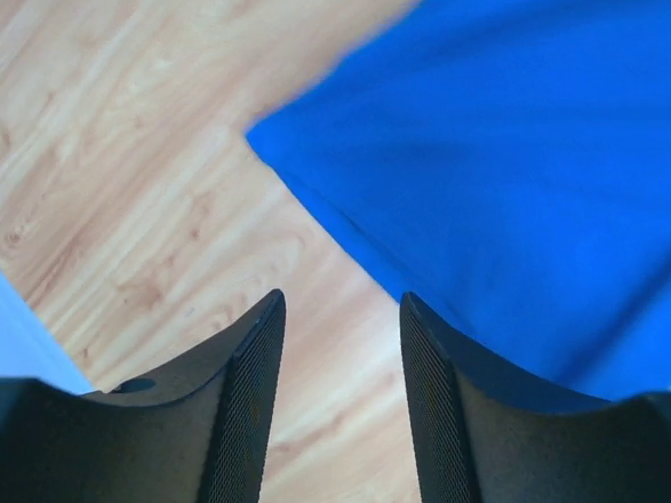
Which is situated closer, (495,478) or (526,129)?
(495,478)

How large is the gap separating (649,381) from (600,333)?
0.045m

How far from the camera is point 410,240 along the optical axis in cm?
31.9

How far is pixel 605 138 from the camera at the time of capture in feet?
0.920

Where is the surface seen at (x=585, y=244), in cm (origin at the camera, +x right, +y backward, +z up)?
(16.7, -29.2, 0.5)

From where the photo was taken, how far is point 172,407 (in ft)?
0.204

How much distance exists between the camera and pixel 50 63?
367 millimetres

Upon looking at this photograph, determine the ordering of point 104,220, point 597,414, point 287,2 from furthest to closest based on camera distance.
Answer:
point 104,220 > point 287,2 > point 597,414

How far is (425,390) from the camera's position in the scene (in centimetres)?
10.9

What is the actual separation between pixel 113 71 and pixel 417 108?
243mm

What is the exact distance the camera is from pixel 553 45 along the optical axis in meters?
0.276

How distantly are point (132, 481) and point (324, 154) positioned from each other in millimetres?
288

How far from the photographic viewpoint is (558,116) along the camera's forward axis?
28.4cm

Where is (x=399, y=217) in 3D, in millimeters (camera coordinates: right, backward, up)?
(46, -318, 24)

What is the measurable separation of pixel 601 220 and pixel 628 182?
0.093 ft

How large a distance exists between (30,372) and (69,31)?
0.303m

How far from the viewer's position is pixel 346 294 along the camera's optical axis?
1.107 feet

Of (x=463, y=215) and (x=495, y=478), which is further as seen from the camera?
(x=463, y=215)

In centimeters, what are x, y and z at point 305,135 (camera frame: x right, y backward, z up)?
(-2.2, -32.5, 8.5)

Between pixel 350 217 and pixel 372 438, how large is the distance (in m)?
0.173

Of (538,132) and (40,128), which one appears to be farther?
(40,128)

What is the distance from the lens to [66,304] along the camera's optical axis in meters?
0.395

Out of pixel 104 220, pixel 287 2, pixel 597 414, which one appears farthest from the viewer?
pixel 104 220
